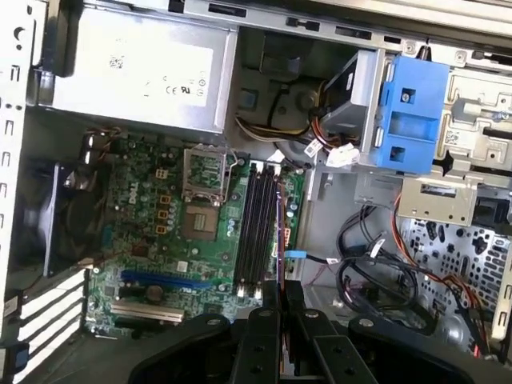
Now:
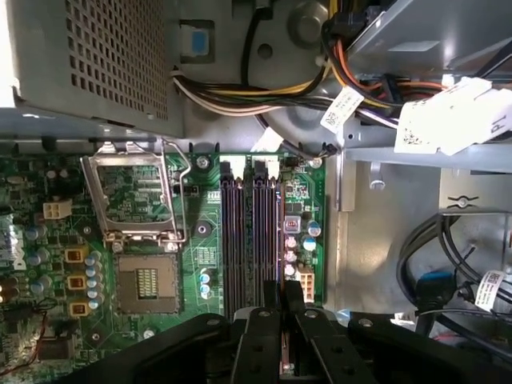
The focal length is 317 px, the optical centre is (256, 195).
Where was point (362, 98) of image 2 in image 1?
[325, 143]
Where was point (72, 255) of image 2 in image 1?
[163, 199]
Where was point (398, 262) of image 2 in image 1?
[337, 234]
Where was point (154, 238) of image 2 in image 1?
[209, 197]
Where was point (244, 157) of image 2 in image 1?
[263, 162]
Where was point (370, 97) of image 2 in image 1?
[329, 143]
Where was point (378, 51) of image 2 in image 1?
[331, 124]
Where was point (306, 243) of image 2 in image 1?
[288, 213]
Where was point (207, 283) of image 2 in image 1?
[232, 226]
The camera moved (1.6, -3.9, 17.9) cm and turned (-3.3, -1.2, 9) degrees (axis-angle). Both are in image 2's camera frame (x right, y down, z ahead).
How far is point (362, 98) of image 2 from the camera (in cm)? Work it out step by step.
Same point in image 1: (325, 143)
Lens distortion: small
Without the rotation = (325, 143) rotated by (3.3, 1.2, -9) degrees = (322, 113)
Parallax in x = 322 - 362 = -40 px
Pixels from centre = 322 - 256 = 66 px
Depth = (focal length · move right - pixels from centre · move ahead) / parallax = (317 · 1.6 - 66 · 17.9) / (-40) = (507.2 - 1181.4) / (-40) = -674.2 / (-40) = 16.9 cm
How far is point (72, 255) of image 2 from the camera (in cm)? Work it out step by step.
Same point in image 1: (163, 199)
Lens distortion: small
Without the rotation = (163, 199) rotated by (3.3, 1.2, -9) degrees = (171, 195)
Parallax in x = 171 - 72 = 99 px
Pixels from centre = 171 - 256 = -85 px
Depth = (focal length · move right - pixels from centre · move ahead) / parallax = (317 · 1.6 - (-85) · 17.9) / 99 = (507.2 - (-1521.5)) / 99 = 2028.7 / 99 = 20.5 cm
